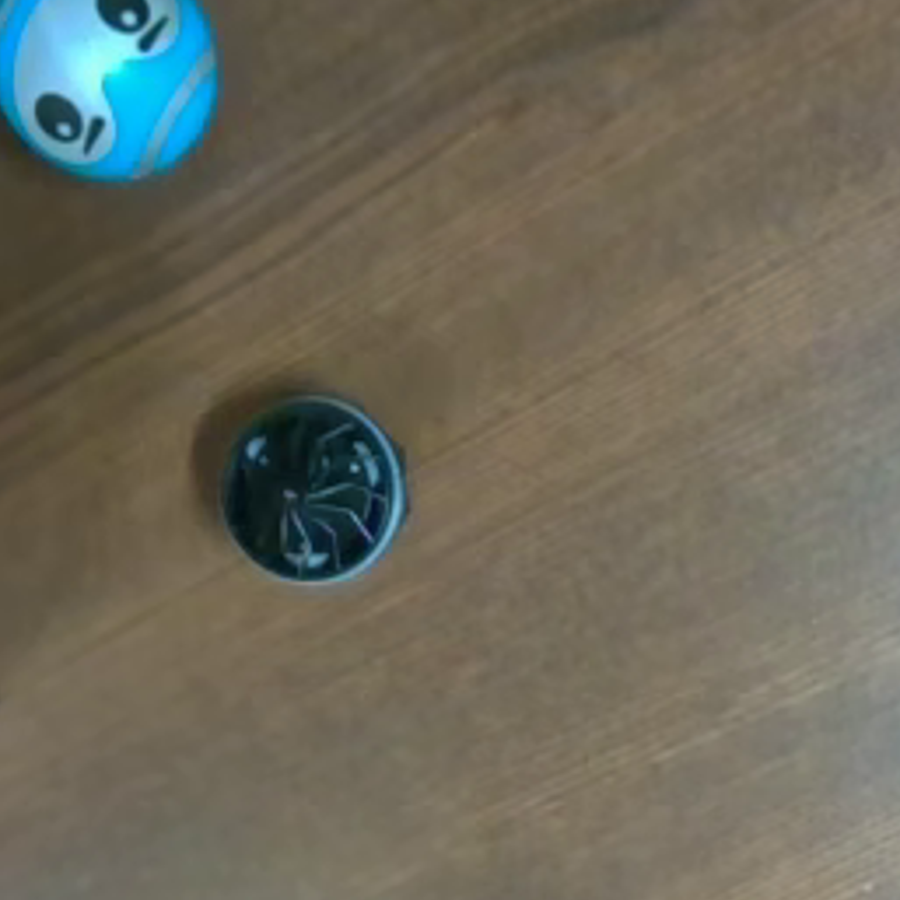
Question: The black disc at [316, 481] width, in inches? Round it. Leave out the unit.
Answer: 2

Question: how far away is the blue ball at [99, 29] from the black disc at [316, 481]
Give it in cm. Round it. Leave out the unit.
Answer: 13

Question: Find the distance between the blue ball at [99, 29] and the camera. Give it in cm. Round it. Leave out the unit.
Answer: 28

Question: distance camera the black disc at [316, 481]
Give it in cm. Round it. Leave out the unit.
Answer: 32

